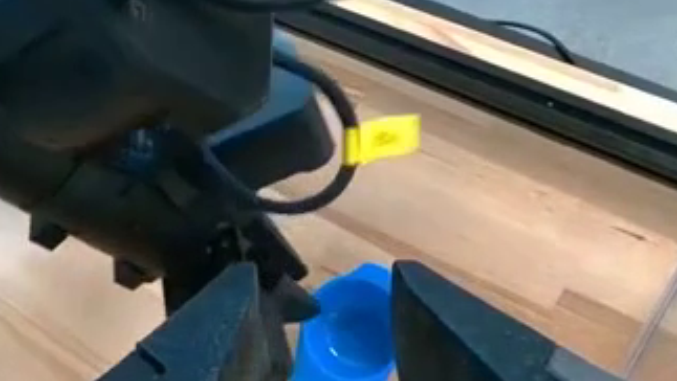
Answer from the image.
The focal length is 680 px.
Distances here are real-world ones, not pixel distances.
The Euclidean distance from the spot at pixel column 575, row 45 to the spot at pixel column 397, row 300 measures 133.2 cm.
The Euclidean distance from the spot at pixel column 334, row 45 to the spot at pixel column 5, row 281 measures 25.9 cm.
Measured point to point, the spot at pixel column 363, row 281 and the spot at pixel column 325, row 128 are 12.3 cm apart.
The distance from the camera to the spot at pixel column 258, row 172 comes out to 25.7 cm.
